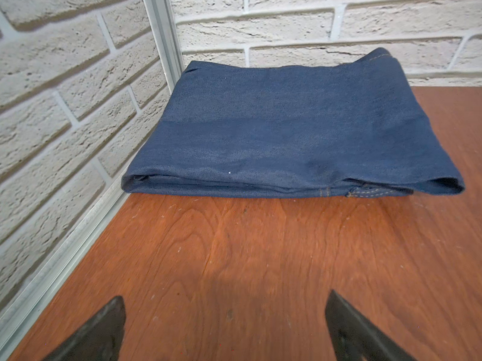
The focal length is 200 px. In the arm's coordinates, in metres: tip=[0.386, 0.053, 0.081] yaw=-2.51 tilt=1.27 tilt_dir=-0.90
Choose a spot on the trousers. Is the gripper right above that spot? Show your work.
Trousers: pixel (293, 131)
Going straight down, the gripper lands at: (238, 339)
Gap right in the image ≈ 0.084 m
Gap up in the image ≈ 0.199 m
Image right, in the arm's axes = (cos(yaw), sin(yaw)) = (cos(-2.51), sin(-2.51)) = (-0.807, -0.590)
Image up, in the arm's axes = (-sin(yaw), cos(yaw)) = (0.590, -0.807)
Move = gap right · image right + gap up · image up = 0.084 · (-0.807, -0.590) + 0.199 · (0.590, -0.807) = (0.050, -0.210) m
Goal = tip + move = (0.386, 0.053) + (0.050, -0.210) = (0.436, -0.157) m
Length of the move = √(0.050² + (-0.210)²) = 0.216 m
Lined up (within 0.02 m)? 0.216 ≥ 0.02, so no
